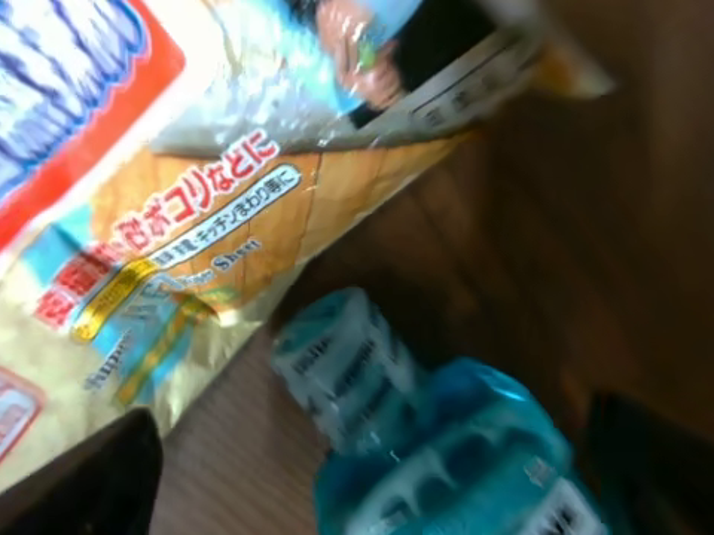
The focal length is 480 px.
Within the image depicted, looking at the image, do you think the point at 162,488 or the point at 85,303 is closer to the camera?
the point at 85,303

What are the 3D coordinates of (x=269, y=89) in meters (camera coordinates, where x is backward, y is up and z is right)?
(-0.082, 0.030, -0.015)

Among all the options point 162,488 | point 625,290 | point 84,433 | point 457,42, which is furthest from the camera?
point 625,290

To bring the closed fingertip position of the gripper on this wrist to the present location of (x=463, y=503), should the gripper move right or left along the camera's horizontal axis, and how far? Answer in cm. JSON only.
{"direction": "right", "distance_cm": 2.6}

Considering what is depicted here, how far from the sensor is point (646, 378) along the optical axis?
17.7 centimetres

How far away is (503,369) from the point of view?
164 millimetres

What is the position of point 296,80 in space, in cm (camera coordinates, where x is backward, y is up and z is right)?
(-8.2, 3.2, -1.0)

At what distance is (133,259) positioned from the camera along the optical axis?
109 mm

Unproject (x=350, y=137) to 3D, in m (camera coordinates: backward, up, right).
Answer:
(-0.090, 0.024, -0.001)

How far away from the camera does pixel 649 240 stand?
0.559 ft

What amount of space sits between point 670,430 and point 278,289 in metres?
0.089

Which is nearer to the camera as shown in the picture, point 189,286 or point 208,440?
point 189,286

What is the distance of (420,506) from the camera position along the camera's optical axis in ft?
0.382

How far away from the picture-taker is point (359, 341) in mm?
121

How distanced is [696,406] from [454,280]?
0.374ft

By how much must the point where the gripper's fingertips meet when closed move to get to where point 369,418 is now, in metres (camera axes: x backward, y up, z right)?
(-0.025, -0.003, 0.003)

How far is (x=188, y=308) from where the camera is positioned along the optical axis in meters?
0.123

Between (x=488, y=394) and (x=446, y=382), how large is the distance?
0.011 metres

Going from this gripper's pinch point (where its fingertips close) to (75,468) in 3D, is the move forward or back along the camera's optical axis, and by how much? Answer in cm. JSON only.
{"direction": "back", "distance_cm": 2.4}

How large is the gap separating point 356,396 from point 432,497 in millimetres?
31

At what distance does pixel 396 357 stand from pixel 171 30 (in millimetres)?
89

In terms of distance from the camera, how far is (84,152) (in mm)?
94

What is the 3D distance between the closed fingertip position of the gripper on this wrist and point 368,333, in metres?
0.034

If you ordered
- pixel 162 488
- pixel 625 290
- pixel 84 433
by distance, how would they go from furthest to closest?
pixel 625 290 → pixel 162 488 → pixel 84 433

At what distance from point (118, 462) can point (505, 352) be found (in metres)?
0.123

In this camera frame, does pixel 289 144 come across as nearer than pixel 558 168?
Yes

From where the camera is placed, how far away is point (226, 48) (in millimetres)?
79
